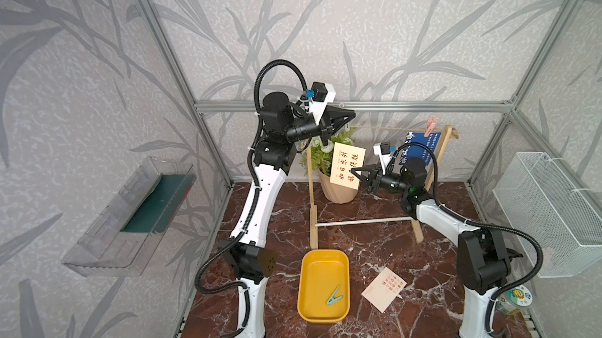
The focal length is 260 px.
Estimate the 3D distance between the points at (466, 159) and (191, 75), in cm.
116.5
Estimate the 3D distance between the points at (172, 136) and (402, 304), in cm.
96.7
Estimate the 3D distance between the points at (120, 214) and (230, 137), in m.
0.528
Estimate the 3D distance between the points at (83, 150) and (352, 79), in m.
0.774
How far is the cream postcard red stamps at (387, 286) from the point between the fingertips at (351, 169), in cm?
42.6
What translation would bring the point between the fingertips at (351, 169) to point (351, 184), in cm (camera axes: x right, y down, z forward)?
0.2, 4.7, 1.8
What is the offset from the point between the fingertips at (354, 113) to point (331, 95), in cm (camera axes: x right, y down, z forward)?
-5.5, -0.6, -9.6
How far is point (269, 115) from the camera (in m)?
0.538
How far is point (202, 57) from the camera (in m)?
0.843
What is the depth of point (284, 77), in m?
0.900
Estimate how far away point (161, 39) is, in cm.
77.0
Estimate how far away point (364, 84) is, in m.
0.923
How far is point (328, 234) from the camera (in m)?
1.042
